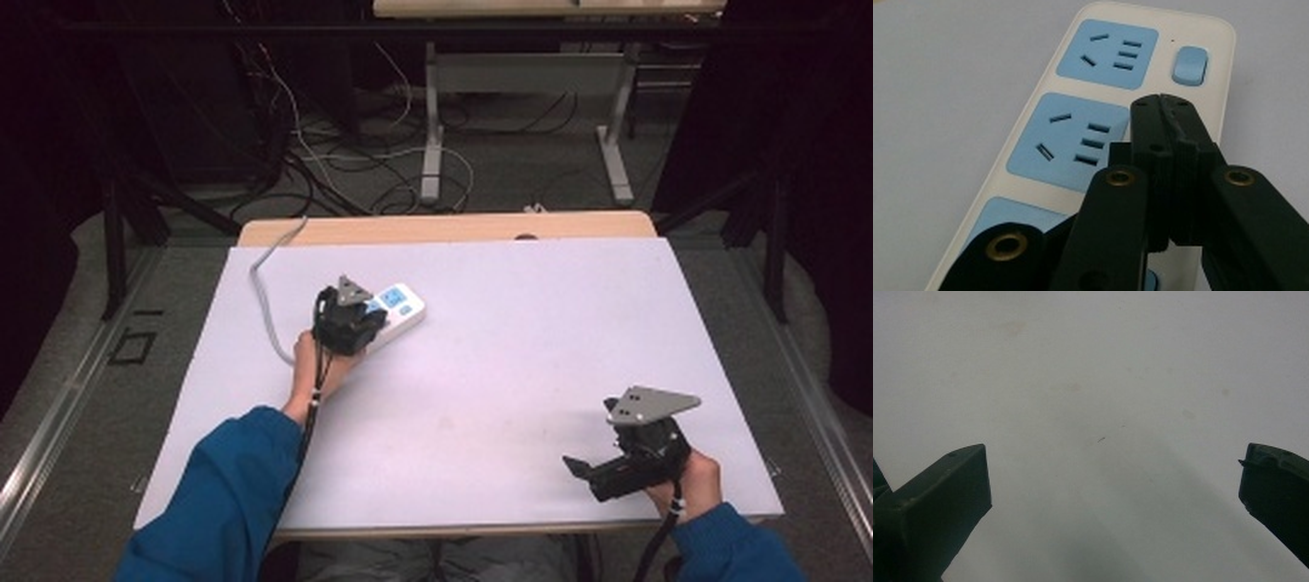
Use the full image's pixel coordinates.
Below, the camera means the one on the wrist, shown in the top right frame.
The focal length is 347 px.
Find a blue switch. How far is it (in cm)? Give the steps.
Position in the image: (1190, 66)
Edge pixels: (1176, 62), (1204, 69)
Apparent size = sqrt((1204 - 1176)^2 + (69 - 62)^2) = 29 px
True size ≈ 1.1 cm
Depth = focal length * true size / apparent size = 347 * 1.1 / 29 = 13.2 cm
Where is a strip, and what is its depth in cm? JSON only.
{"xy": [1100, 99], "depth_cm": 12.5}
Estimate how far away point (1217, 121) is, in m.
0.118
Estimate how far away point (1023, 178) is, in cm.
10.9
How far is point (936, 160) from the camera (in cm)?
14.8
